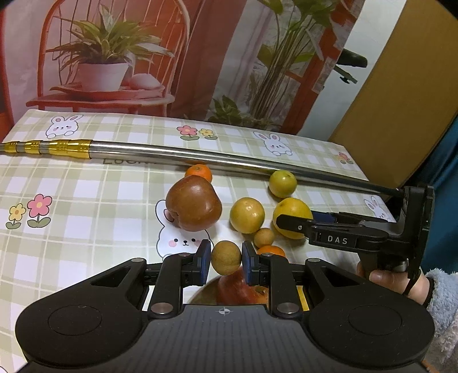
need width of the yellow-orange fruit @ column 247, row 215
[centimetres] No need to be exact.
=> 5 centimetres
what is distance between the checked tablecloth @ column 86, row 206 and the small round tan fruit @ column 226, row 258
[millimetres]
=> 207 millimetres
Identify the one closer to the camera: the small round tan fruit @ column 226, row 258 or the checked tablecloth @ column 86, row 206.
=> The small round tan fruit
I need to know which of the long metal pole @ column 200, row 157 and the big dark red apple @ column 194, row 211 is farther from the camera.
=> The long metal pole
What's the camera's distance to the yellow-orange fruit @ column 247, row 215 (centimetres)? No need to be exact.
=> 27 centimetres
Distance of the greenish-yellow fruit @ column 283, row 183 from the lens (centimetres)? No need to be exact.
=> 34 centimetres
